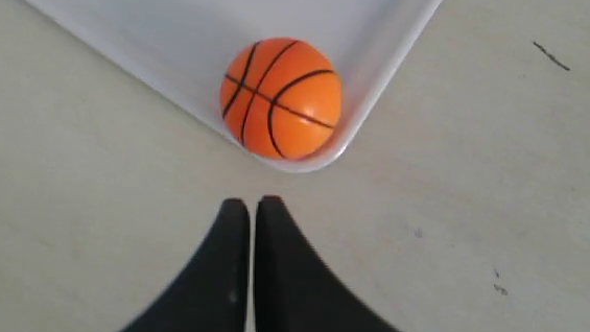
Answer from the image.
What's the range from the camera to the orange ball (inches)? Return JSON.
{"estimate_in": 8.7}
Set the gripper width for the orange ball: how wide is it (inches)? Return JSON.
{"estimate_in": 2.2}
